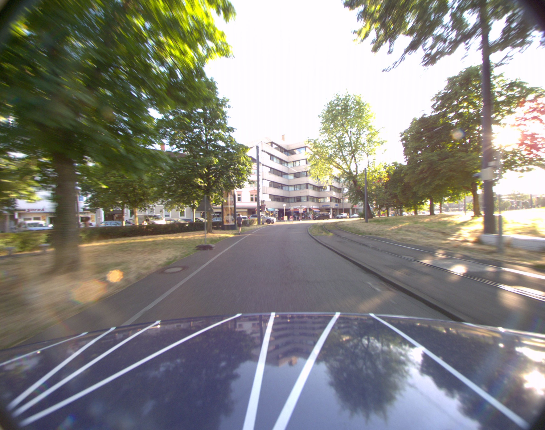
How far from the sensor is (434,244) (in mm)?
8419

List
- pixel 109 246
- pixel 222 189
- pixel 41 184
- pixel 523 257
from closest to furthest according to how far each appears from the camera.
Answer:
pixel 523 257, pixel 41 184, pixel 109 246, pixel 222 189

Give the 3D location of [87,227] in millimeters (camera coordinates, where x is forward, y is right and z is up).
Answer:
(21832, -21190, -1229)

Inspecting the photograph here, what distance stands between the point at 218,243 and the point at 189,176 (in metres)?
5.07

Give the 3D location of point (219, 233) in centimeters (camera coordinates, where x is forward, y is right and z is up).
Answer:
(1594, -452, -137)

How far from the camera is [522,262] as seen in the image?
17.9 feet

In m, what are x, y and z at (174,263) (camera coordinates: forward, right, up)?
(6.81, -3.51, -1.64)

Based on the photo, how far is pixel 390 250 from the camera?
8.20 metres

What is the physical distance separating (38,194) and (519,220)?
1071 inches

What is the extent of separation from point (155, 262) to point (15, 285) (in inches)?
114

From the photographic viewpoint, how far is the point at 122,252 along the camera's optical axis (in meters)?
7.94

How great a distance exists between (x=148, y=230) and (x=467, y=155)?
1039 inches

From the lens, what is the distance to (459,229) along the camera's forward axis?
10.7 metres

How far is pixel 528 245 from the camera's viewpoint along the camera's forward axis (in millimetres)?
6153

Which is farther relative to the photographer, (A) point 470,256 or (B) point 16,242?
(B) point 16,242

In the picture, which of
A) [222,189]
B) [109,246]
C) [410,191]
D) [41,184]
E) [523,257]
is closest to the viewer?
[523,257]

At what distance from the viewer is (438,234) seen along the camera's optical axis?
1039cm

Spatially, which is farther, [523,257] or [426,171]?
[426,171]

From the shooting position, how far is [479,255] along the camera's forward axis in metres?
6.46

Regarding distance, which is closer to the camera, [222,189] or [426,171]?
[222,189]

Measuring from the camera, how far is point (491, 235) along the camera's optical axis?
26.5 feet

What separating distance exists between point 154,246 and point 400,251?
11.4 meters

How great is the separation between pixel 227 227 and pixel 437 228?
1606 cm
